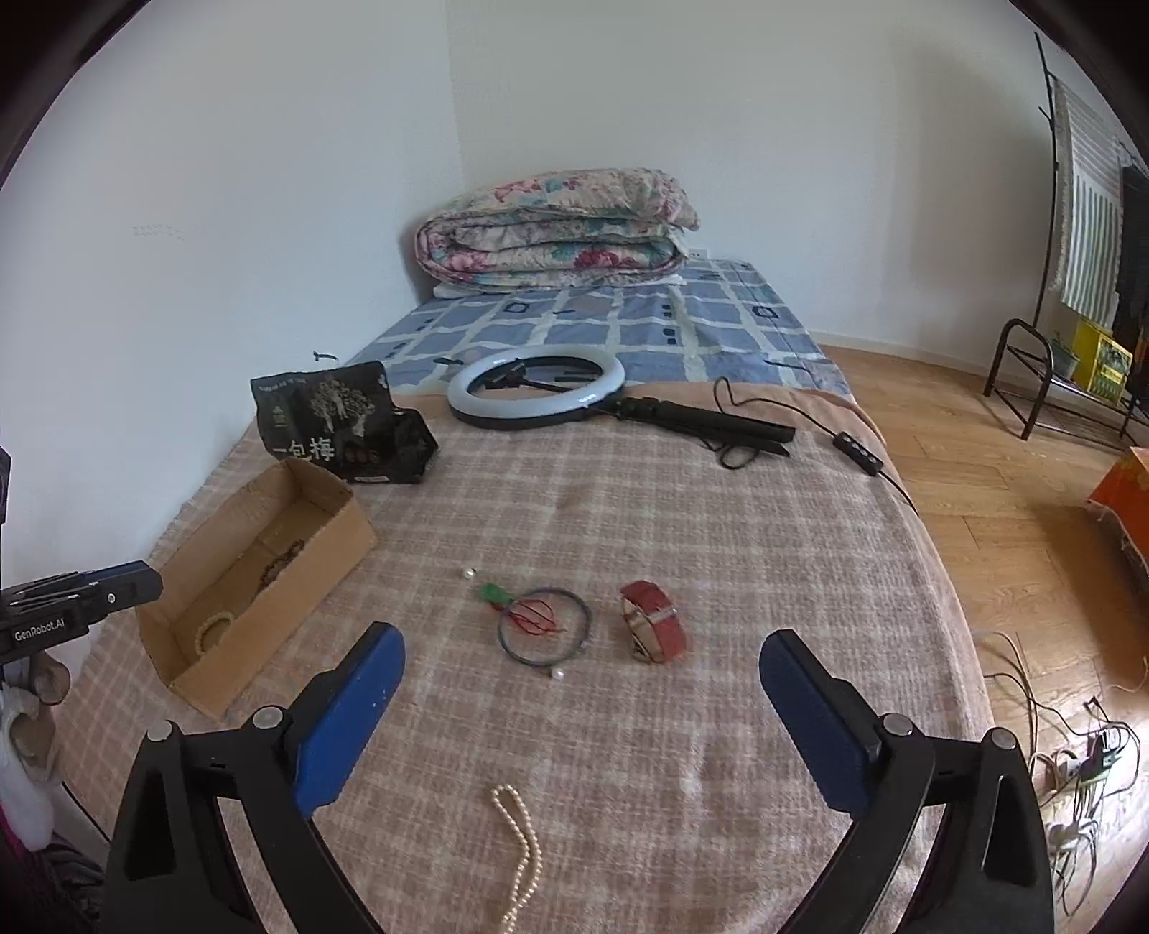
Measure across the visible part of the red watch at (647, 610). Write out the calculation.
Actual size ≈ 5.8 cm
Edges: (637, 580), (667, 662)
Size in the image = √((667 − 637)² + (662 − 580)²) = 87 px
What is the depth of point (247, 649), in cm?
27.8
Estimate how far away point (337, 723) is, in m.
0.069
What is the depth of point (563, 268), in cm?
105.4
